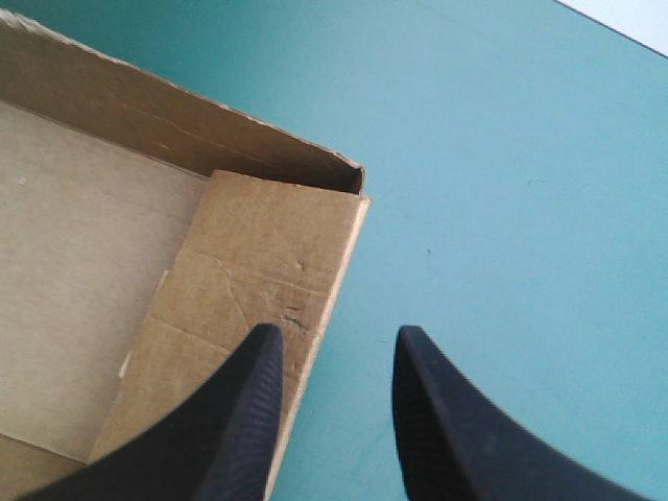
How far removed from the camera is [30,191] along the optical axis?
0.296 m

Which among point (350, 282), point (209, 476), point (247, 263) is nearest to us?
point (209, 476)

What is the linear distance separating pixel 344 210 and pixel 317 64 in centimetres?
16.6

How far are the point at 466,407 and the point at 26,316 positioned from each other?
28.1cm

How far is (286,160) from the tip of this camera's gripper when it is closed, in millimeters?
134

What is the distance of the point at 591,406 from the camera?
1.113 ft

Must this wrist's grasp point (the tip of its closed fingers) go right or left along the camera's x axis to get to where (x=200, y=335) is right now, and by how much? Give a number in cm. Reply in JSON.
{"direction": "left", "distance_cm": 6.4}

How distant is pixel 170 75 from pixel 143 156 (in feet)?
0.197

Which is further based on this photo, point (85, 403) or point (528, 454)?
point (85, 403)

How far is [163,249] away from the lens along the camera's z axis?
0.983ft

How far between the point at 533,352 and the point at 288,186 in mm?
208

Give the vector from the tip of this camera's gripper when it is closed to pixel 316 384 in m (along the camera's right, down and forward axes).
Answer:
(-0.011, 0.066, 0.198)

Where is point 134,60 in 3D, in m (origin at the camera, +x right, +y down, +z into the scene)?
(-0.126, -0.106, 0.331)

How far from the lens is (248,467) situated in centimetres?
8.3

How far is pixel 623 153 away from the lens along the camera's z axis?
0.370 m

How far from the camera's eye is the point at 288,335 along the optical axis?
0.213m

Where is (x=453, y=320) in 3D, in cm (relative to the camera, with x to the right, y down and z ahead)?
(7.9, 6.2, 33.6)

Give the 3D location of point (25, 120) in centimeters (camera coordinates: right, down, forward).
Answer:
(-17.9, -6.1, 30.3)

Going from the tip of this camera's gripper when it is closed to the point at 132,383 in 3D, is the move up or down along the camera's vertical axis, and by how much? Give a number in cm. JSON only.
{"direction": "down", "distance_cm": 4.4}

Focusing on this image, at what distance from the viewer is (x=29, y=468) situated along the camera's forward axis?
253mm

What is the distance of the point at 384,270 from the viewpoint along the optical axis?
0.335m

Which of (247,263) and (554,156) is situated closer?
(247,263)

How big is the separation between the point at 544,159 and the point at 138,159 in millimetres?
269

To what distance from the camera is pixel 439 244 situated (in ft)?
1.124

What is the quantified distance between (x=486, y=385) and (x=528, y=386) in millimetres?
28

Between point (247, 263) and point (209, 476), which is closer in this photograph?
point (209, 476)

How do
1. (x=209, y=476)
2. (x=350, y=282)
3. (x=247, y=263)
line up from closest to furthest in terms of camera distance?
(x=209, y=476) < (x=247, y=263) < (x=350, y=282)
